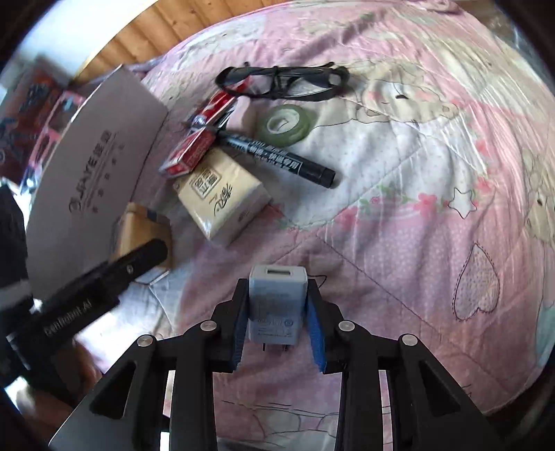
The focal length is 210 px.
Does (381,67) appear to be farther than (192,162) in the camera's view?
Yes

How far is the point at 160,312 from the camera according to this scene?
0.16 metres

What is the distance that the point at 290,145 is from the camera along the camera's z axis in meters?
0.17

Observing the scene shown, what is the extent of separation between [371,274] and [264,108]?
18.3 cm

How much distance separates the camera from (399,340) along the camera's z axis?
64 millimetres

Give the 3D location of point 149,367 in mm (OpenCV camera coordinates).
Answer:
(-41, 46, 51)

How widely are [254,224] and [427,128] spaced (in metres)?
0.17

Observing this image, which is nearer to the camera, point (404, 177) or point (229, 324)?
point (229, 324)

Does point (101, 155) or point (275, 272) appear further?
point (101, 155)

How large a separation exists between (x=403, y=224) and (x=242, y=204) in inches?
4.20

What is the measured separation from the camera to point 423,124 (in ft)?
0.45

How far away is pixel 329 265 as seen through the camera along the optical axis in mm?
129

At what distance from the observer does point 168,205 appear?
19.3cm

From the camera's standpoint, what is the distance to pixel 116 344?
6.36 inches

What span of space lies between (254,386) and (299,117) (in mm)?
218

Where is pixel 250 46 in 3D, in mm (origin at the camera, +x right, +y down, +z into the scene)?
(-45, -330, 278)

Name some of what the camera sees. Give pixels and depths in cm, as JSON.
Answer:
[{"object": "tin", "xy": [139, 229], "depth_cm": 14.2}, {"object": "grey USB charger", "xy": [278, 305], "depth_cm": 10.5}]

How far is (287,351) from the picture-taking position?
11.9cm
